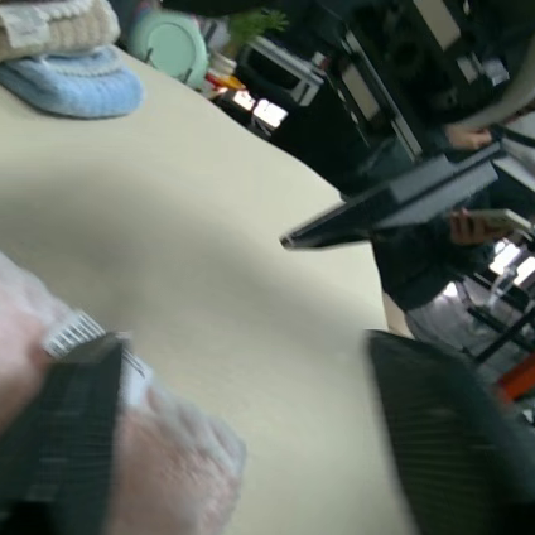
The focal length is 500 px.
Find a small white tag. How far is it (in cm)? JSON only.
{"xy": [25, 24], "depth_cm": 29.4}
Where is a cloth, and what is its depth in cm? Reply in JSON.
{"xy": [92, 85], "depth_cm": 35.5}
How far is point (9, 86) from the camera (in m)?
0.323
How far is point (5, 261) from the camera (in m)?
0.132
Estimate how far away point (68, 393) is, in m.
0.076
